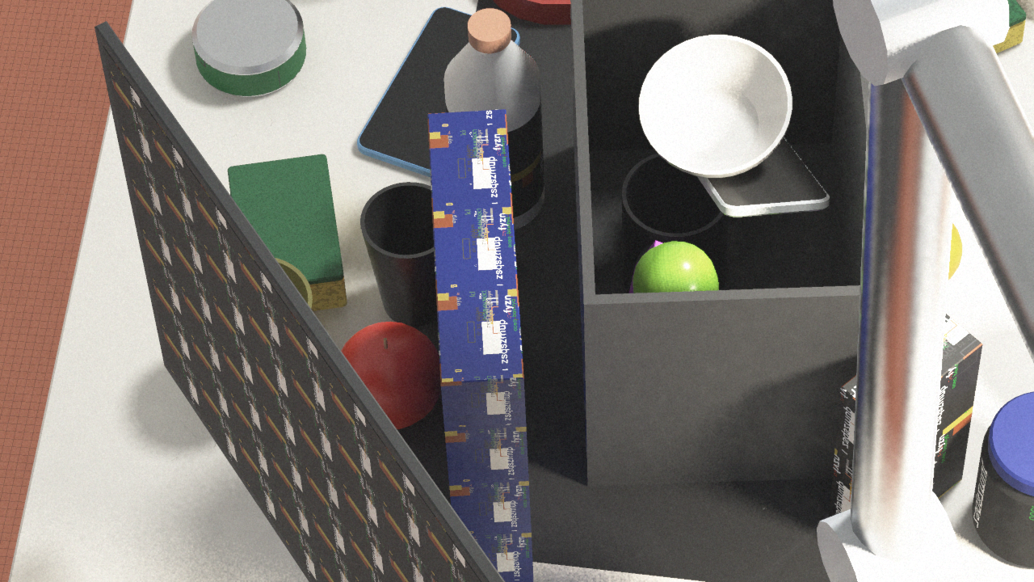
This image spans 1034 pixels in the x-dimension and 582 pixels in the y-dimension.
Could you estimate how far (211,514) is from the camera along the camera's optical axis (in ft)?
7.515

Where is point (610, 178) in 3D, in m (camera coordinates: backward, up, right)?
(-2.446, 0.084, 0.069)

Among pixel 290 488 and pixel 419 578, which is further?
pixel 290 488

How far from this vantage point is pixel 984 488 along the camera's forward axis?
7.254 feet

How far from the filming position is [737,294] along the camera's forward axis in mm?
2116

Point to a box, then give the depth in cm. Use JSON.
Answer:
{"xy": [481, 335], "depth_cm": 204.0}

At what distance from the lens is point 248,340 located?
76.10 inches

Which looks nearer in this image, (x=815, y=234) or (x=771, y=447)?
(x=771, y=447)

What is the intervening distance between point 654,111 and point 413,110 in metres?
0.256

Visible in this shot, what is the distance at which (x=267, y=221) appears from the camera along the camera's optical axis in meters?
2.386

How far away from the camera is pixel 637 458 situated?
2.266m

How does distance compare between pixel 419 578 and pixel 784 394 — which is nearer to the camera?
pixel 419 578

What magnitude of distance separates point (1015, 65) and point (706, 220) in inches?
11.57

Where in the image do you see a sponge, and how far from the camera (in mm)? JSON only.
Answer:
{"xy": [295, 219], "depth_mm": 2387}

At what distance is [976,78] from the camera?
5.332ft

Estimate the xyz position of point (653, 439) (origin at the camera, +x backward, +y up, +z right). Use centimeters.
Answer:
(-224.7, -10.1, 9.3)

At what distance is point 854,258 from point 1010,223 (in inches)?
27.35

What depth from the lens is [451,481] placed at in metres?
2.112

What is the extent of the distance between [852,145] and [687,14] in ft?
0.504
